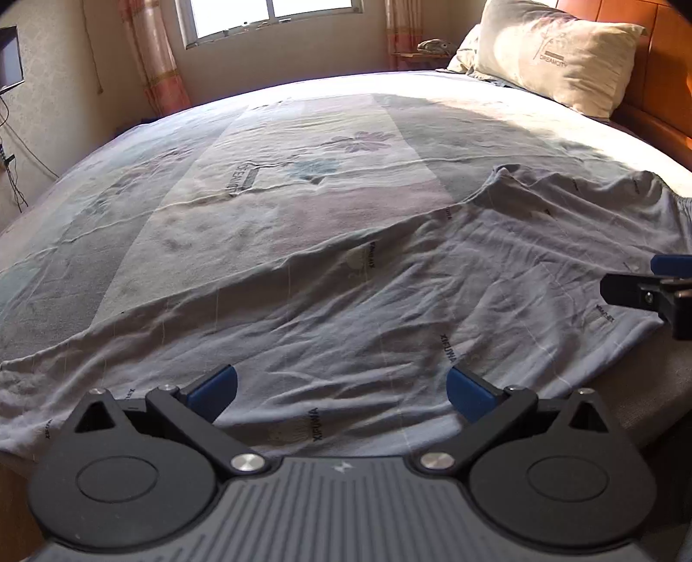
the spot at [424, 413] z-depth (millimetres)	146
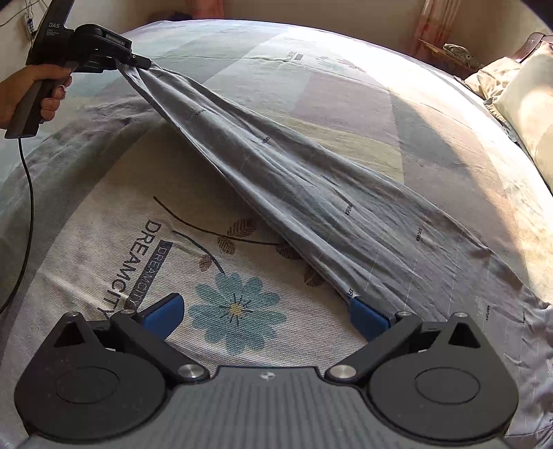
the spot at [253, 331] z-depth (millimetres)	188
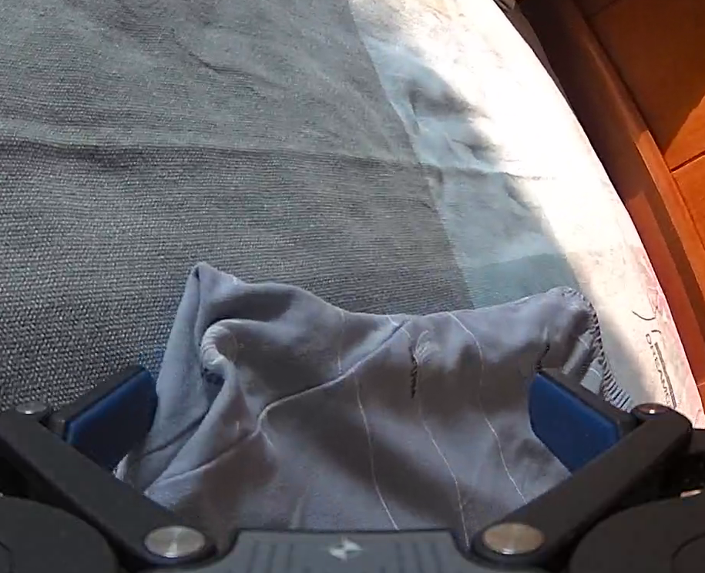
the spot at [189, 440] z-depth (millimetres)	145
